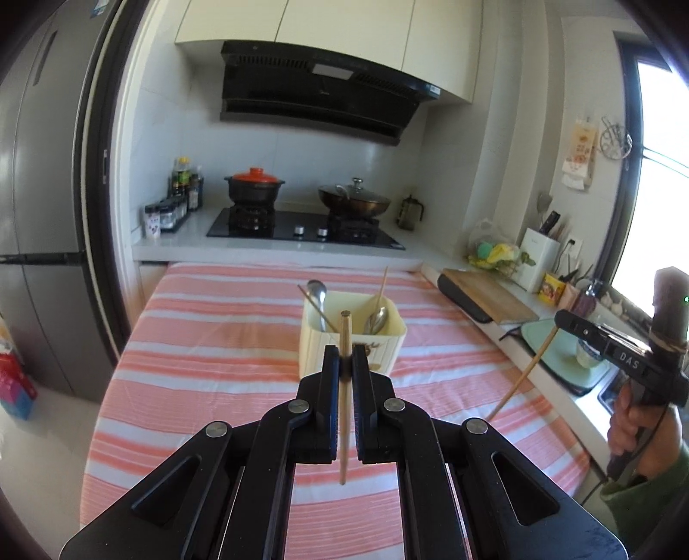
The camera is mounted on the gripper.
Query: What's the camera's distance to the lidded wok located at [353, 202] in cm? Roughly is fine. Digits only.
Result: 97
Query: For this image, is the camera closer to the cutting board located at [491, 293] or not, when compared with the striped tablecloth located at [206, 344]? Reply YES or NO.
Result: NO
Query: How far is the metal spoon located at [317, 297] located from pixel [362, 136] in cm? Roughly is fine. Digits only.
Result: 102
